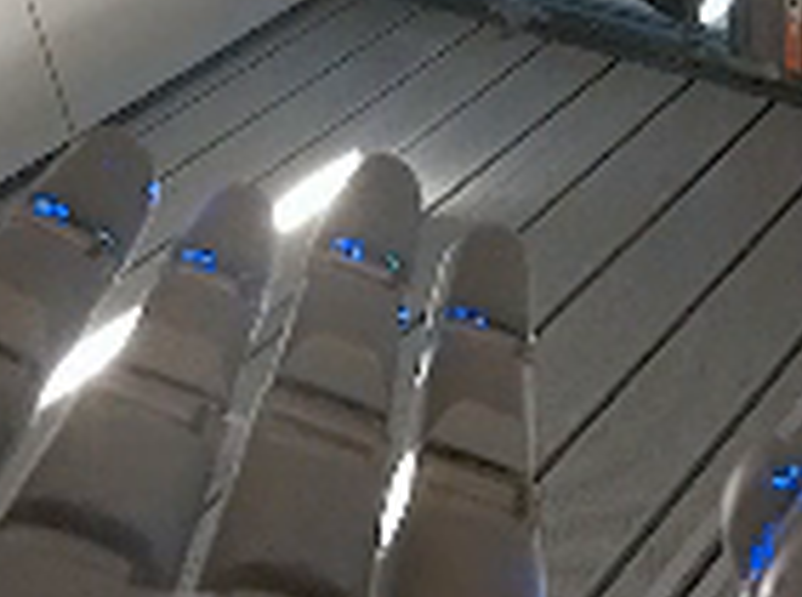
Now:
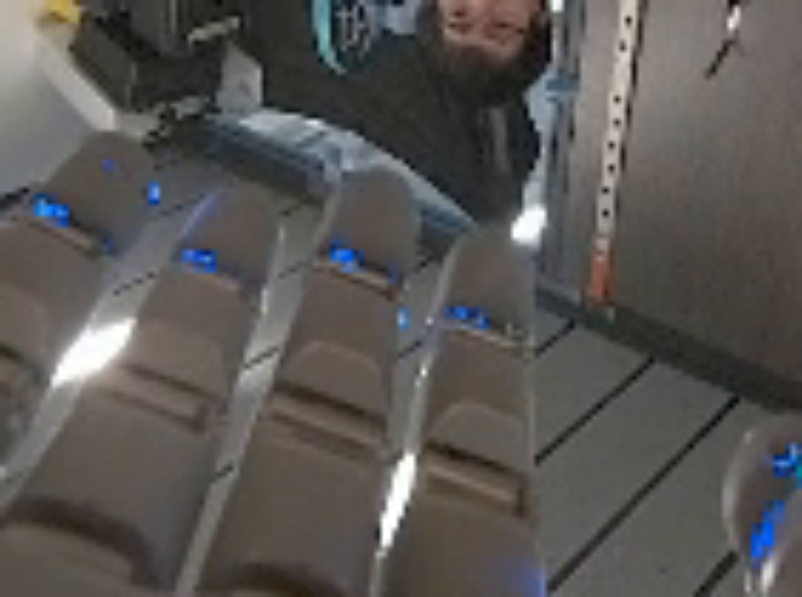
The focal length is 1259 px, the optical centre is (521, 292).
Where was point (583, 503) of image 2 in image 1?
[796, 288]
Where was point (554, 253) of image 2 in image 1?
[743, 30]
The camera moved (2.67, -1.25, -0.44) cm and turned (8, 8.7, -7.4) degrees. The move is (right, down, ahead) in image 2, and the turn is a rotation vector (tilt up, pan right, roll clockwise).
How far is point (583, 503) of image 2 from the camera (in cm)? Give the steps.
Match in image 1: (796, 288)
Lens distortion: small, but non-square pixels can throw off triangulation
Depth by eye ≈ 220.6 cm
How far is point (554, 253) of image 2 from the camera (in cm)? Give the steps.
Match in image 1: (743, 30)
Lens distortion: small, but non-square pixels can throw off triangulation
Depth by eye ≈ 266.3 cm
